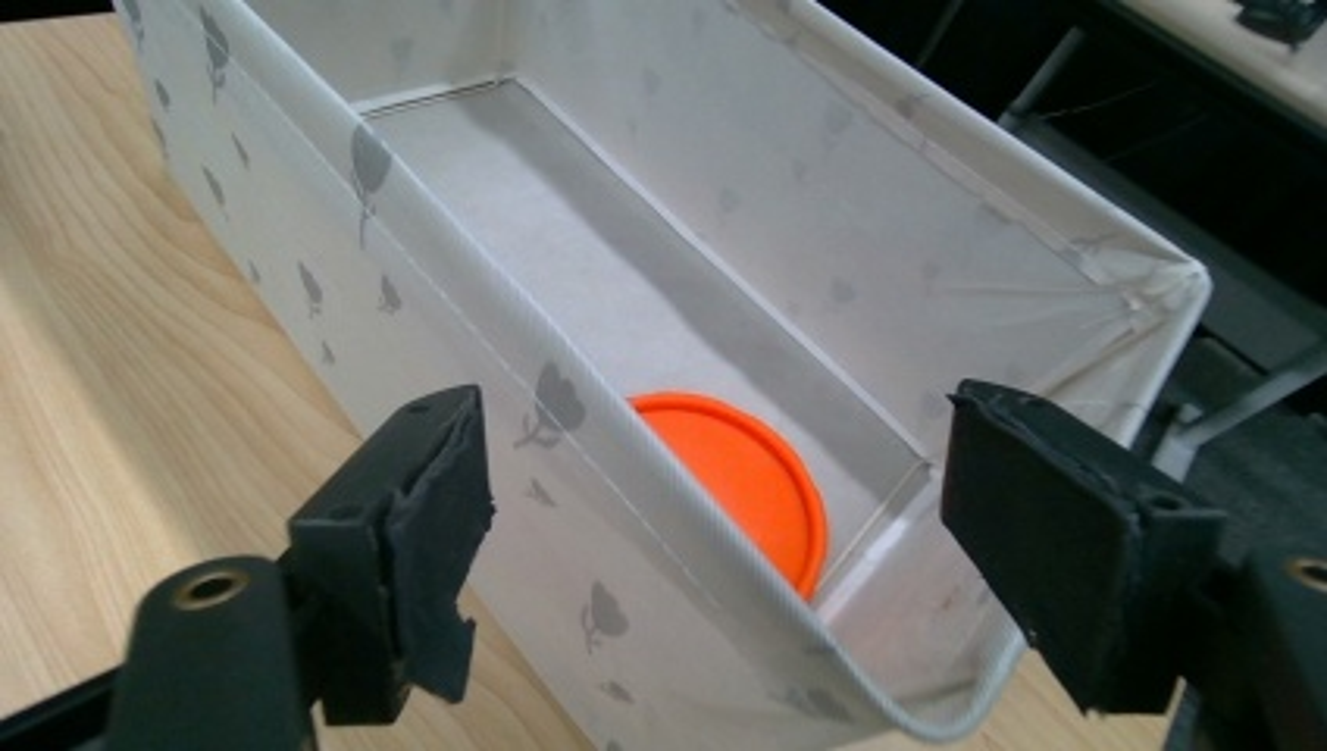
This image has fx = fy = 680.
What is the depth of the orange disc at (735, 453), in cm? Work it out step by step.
Real size ≈ 12.3 cm
Opposite edges: (680, 391), (824, 553)
Apparent size = √((824 − 680)² + (553 − 391)²) = 217 px
Depth = focal length × real size ÷ apparent size = 680 × 12.3 ÷ 217 = 38.5 cm
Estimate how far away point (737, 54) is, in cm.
41.8
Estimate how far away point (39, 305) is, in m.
0.346
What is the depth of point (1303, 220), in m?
1.321
